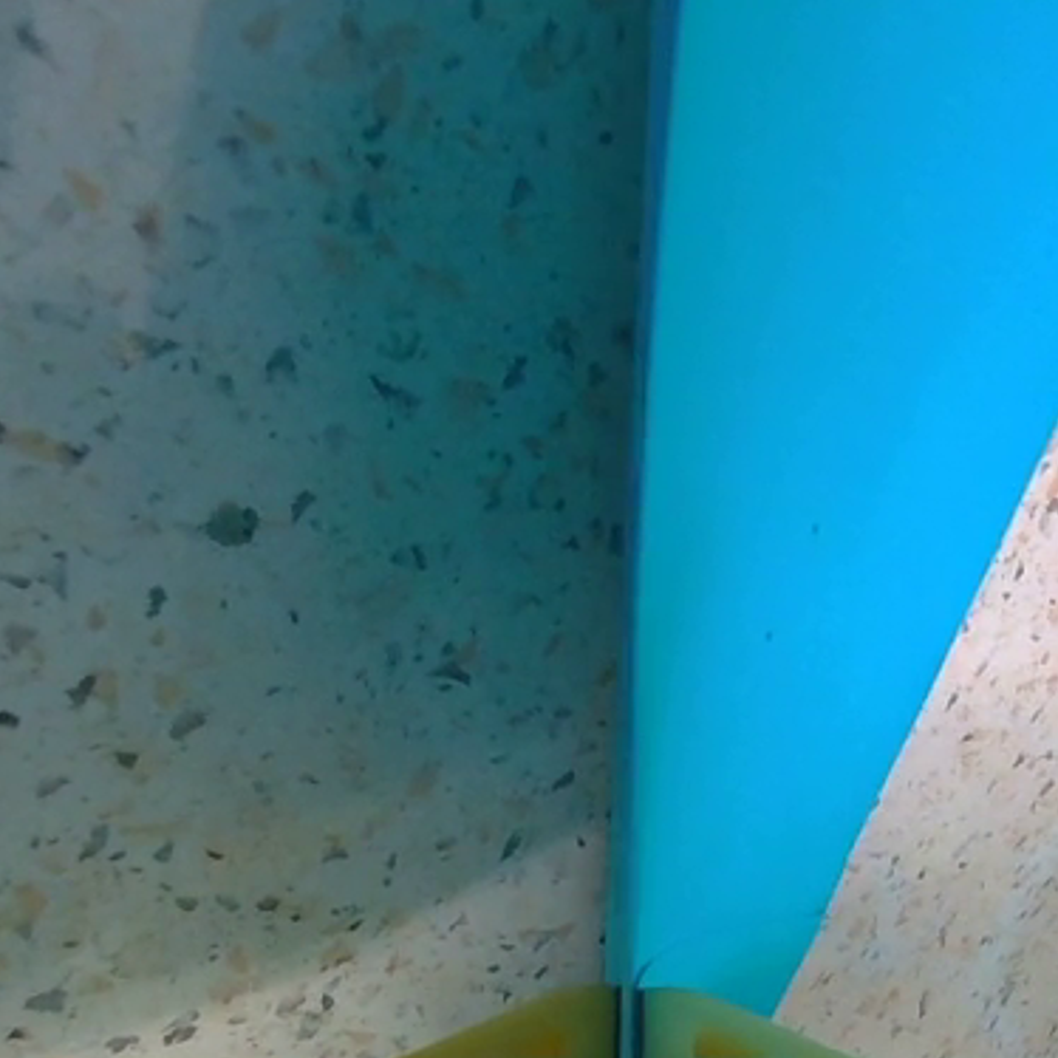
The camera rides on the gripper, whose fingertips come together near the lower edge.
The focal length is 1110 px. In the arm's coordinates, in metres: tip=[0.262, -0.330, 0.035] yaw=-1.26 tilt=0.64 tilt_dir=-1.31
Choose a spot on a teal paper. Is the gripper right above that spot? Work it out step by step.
Teal paper: pixel (915, 162)
Going straight down, the gripper lands at: (482, 883)
Offset right in the image ≈ 0.046 m
Offset up in the image ≈ 0.065 m
Image right, in the arm's axes = (cos(yaw), sin(yaw)) = (cos(-1.26), sin(-1.26)) = (0.306, -0.952)
Image up, in the arm's axes = (-sin(yaw), cos(yaw)) = (0.952, 0.306)
Move = offset right * image right + offset up * image up = 0.046 * (0.306, -0.952) + 0.065 * (0.952, 0.306) = (0.076, -0.024) m
Target = tip + move = (0.262, -0.330) + (0.076, -0.024) = (0.338, -0.354) m
Distance to move = sqrt(0.076^2 + (-0.024)^2) = 0.080 m
Lined up (within 0.02 m)? 0.080 >= 0.02, so no
